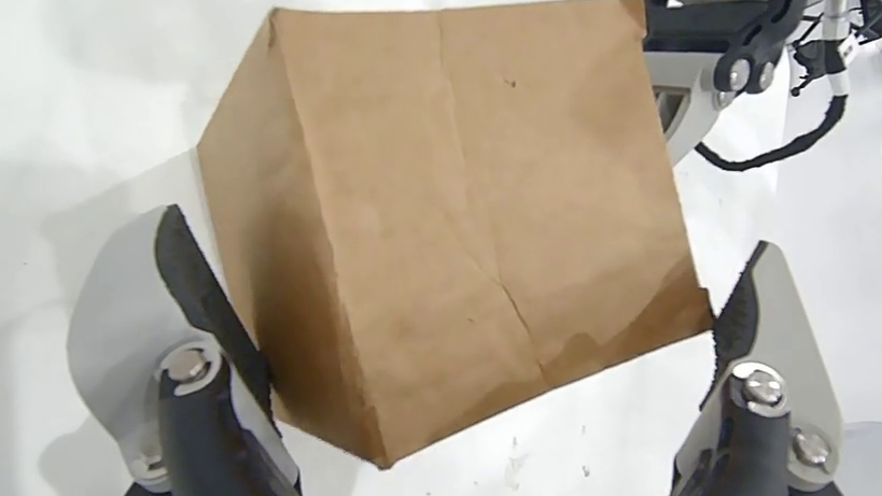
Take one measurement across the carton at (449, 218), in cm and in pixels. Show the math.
True span ≈ 7.6 cm
Endpoints: (402, 12), (495, 414)
Span in the image = √((495 - 402)² + (414 - 12)²) = 413 px
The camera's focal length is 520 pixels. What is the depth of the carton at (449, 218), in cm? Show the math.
Distance = focal length × true span / span in the image = 520 × 7.6 / 413 = 9.6 cm
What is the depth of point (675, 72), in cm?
14.1
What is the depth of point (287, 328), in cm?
10.6
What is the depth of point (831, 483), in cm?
7.7
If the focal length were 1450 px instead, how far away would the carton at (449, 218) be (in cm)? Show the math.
Distance = focal length × true span / span in the image = 1450 × 7.6 / 413 = 26.7 cm
